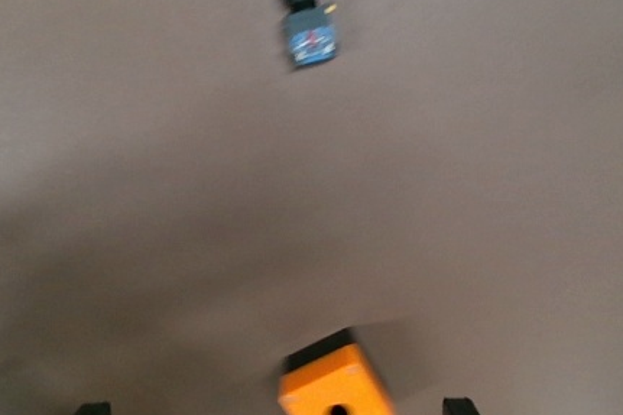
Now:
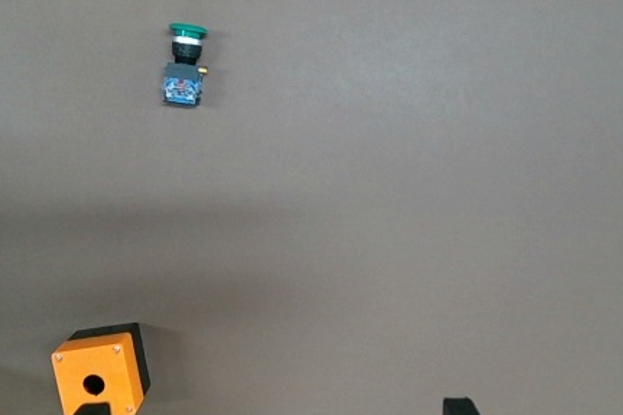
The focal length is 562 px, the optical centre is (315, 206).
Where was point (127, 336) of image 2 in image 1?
[352, 349]
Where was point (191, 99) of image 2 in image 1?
[328, 51]
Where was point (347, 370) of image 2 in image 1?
[605, 298]
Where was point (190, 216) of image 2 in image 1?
[369, 189]
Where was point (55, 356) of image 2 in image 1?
[286, 398]
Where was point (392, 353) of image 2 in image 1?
out of view
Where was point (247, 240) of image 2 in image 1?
[445, 193]
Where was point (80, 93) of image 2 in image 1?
[192, 94]
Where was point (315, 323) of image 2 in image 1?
[553, 258]
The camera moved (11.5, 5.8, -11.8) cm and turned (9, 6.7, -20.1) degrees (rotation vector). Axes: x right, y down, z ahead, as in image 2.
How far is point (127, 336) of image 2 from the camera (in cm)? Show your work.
Same point in image 1: (352, 349)
Lens distortion: small
Without the rotation = (352, 349) rotated by (-9, -6.7, 20.1) degrees = (217, 439)
Parallax in y = 439 − 336 = 103 px
Pixels from centre = 439 − 206 = 233 px
Depth = (focal length × move down − pixels from centre × move ahead) / parallax = (562 × 5.8 − 233 × (-11.8)) / 103 = (3259.6 − (-2749.4)) / 103 = 6009 / 103 = 58.3 cm
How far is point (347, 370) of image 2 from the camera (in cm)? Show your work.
Same point in image 1: (605, 298)
Lens distortion: small
Without the rotation = (605, 298) rotated by (-9, -6.7, 20.1) degrees = (476, 468)
Parallax in x = 476 − 347 = 129 px
Pixels from centre = 476 − 315 = 161 px
Depth = (focal length × move right − pixels from centre × move ahead) / parallax = (562 × 11.5 − 161 × (-11.8)) / 129 = (6463 − (-1899.8)) / 129 = 8362.8 / 129 = 64.8 cm
